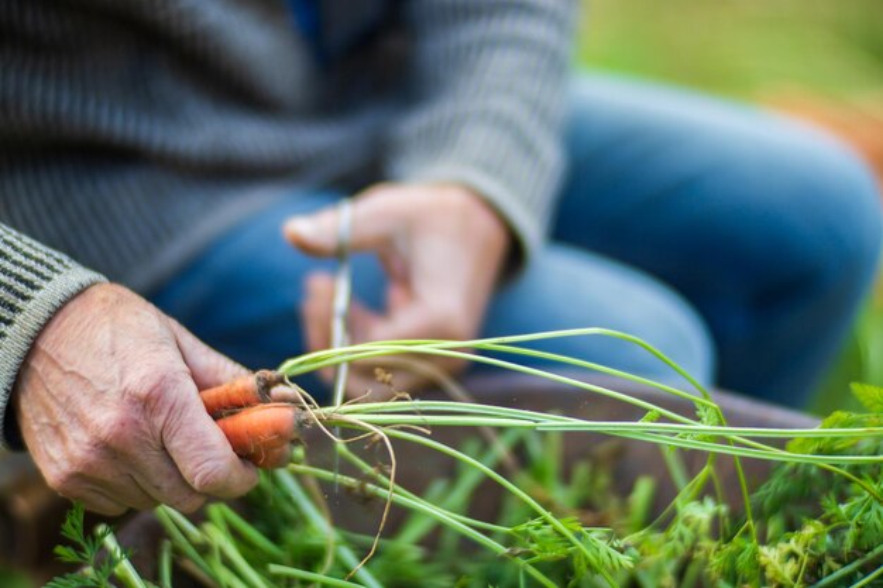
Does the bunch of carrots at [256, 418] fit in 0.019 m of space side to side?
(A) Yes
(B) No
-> B
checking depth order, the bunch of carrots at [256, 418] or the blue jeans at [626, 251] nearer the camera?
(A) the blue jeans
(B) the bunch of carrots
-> B
